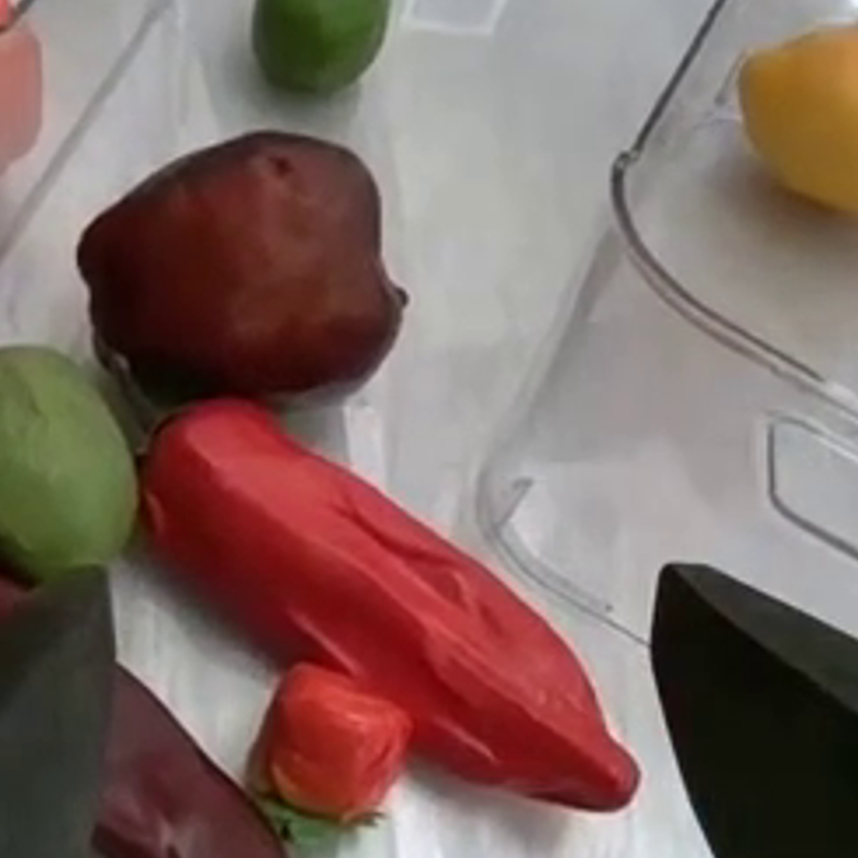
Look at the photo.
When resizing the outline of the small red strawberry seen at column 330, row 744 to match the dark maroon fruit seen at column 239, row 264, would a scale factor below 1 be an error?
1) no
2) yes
2)
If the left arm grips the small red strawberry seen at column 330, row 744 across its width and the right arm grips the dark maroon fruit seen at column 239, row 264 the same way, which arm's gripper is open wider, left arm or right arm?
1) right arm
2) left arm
1)
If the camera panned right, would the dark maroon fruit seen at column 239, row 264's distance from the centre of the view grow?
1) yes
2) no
1)
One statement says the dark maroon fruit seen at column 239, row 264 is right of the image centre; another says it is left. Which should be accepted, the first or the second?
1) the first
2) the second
2)
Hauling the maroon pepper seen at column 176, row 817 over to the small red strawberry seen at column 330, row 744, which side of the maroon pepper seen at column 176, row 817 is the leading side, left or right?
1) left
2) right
2)
